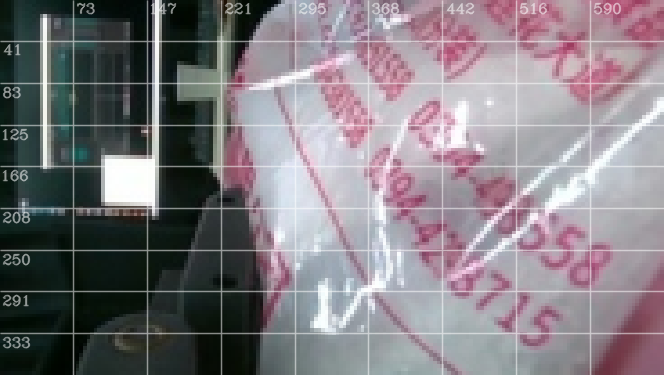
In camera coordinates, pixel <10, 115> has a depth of 6.9 ft.
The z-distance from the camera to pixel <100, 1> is 6.0 ft.
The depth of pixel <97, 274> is 6.6 ft.
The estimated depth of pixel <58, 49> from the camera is 6.0 ft.
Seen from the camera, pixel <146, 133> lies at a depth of 6.1 ft.
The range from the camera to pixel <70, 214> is 6.2 ft.
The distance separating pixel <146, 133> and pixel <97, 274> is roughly 1.6 ft.
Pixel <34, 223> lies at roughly 6.1 ft from the camera.
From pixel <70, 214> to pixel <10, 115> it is 1.6 ft.
